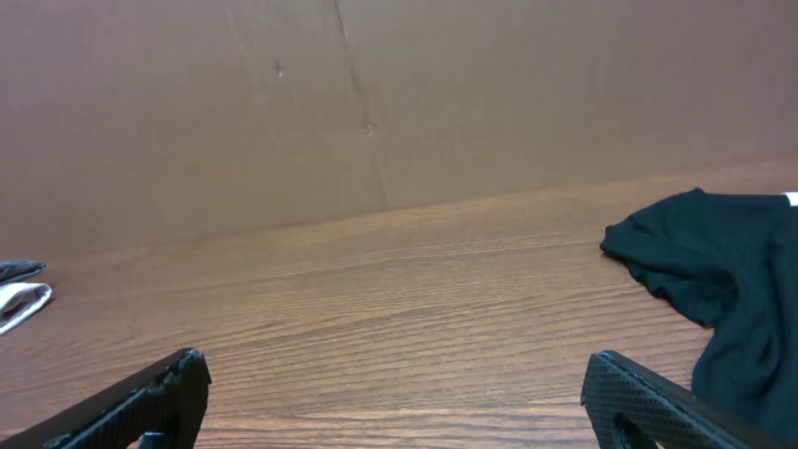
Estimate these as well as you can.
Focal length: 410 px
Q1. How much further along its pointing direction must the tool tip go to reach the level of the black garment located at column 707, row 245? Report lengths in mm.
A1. 266mm

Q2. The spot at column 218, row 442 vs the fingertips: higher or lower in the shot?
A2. Lower

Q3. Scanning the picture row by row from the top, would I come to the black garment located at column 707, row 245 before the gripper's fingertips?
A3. Yes

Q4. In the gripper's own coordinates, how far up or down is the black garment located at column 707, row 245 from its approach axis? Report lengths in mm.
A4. Down: 105mm

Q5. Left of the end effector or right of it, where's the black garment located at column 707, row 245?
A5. Right

